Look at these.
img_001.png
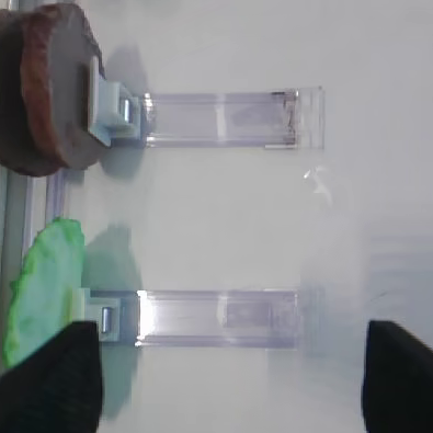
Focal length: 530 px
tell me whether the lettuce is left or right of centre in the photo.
Left
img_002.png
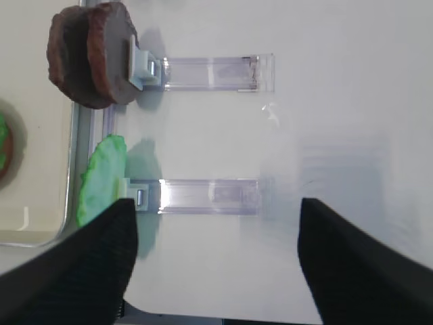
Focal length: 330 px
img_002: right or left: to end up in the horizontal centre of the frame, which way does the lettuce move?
Right
